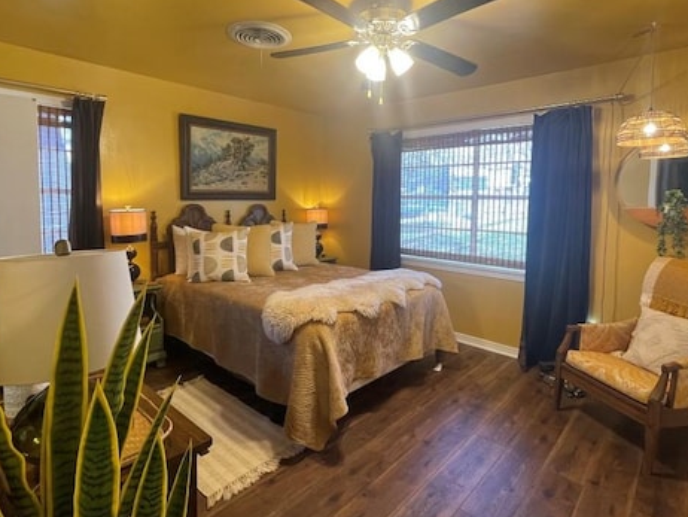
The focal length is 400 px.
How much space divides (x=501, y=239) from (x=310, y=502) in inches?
107

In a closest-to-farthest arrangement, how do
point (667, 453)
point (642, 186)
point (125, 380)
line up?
point (125, 380)
point (667, 453)
point (642, 186)

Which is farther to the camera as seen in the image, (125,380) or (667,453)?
(667,453)

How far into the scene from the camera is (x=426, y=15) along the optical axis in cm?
164

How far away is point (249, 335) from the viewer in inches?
103

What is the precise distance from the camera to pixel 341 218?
483 centimetres

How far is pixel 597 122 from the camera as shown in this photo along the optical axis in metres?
3.03

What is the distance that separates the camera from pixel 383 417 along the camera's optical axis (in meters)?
2.66

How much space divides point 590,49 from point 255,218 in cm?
329

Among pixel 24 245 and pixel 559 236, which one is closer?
pixel 24 245

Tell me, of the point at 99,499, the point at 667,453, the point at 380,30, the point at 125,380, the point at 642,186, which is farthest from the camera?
the point at 642,186

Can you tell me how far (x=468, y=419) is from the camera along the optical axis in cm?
265

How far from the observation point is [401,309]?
2859 millimetres

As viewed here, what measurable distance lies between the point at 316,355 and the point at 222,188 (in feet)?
7.93

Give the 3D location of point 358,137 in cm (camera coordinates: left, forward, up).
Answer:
(-16, 452, 143)

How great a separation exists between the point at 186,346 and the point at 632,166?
12.6 ft

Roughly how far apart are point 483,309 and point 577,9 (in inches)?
100

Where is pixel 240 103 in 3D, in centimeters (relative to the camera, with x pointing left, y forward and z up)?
(109, 402, 164)

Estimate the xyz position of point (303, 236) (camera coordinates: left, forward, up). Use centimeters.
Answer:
(43, 414, 26)

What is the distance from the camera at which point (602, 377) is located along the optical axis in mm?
2389

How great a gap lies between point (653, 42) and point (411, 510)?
3.14m

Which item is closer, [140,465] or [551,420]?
[140,465]

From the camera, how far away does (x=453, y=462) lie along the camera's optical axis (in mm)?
2255
